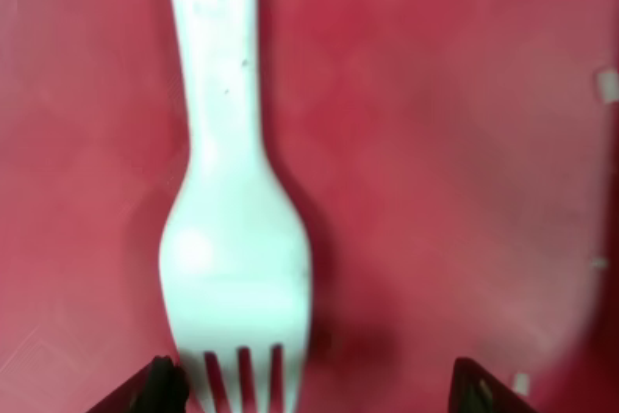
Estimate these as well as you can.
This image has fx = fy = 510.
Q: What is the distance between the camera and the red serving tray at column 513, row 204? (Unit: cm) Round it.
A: 10 centimeters
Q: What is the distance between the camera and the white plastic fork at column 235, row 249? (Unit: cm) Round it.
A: 9 centimeters
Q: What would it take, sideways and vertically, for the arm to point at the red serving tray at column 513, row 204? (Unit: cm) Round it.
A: Right 4 centimeters, up 3 centimeters
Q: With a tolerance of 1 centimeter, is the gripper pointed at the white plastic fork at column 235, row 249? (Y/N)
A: N
